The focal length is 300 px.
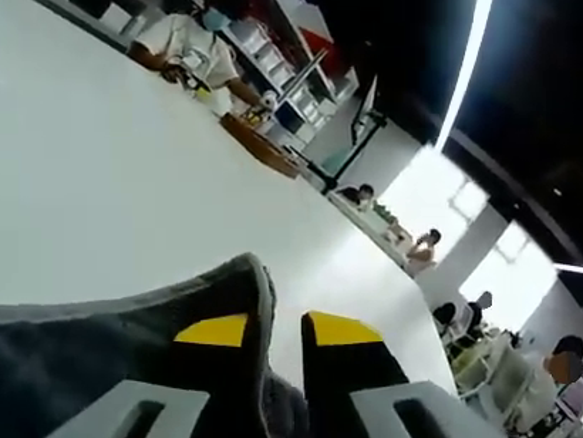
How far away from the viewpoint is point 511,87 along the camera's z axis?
7.766ft

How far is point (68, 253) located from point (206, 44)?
1.510m

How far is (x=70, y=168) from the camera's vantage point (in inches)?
6.56

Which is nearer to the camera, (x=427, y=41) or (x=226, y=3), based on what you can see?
(x=226, y=3)

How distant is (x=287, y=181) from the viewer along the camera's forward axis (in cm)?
104.2

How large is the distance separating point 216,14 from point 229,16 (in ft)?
0.213

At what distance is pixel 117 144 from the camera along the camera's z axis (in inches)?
10.07

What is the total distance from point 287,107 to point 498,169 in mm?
3559

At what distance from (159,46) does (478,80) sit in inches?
130.09

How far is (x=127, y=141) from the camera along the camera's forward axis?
282 mm

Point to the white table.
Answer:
(27,168)

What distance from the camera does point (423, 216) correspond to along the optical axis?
16.367ft

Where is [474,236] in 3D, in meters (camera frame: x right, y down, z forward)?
(3.346, 0.422, 4.791)

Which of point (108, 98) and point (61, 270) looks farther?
point (108, 98)

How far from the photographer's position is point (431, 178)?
497.3 centimetres

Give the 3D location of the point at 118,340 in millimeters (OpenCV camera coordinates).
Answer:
(-76, 58, 112)

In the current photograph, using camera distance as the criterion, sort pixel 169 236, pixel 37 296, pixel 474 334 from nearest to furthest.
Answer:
pixel 37 296, pixel 169 236, pixel 474 334

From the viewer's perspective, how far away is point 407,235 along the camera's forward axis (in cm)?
327.3
